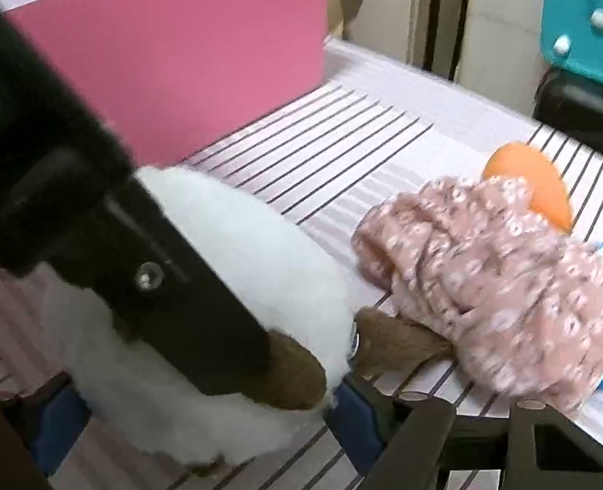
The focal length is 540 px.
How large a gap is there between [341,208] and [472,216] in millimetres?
76

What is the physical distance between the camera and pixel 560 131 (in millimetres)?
736

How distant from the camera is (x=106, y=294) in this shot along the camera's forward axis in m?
0.082

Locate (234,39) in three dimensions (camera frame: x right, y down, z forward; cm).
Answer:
(-3.2, -10.6, 26.2)

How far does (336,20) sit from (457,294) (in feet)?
3.505

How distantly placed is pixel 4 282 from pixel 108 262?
6.46 inches

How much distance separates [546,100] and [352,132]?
57.0 cm

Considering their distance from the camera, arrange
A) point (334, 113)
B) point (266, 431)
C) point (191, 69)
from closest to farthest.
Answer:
point (266, 431)
point (191, 69)
point (334, 113)

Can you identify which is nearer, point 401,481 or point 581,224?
point 401,481

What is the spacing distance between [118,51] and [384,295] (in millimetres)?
150

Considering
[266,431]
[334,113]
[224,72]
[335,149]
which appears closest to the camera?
[266,431]

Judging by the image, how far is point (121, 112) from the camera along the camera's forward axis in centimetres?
22.7

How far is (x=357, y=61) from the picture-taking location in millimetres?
381

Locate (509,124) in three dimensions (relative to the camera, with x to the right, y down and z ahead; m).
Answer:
(0.139, -0.077, 0.331)

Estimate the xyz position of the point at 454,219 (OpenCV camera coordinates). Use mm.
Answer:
(57, -9, 194)

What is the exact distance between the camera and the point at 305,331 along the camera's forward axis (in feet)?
0.425

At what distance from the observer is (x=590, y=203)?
0.276 meters

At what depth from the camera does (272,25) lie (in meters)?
0.280

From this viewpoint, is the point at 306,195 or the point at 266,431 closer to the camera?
the point at 266,431

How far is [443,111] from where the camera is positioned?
13.23 inches

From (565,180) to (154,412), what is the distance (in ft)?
0.881

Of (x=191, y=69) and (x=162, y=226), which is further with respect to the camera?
(x=191, y=69)

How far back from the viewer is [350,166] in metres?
0.283
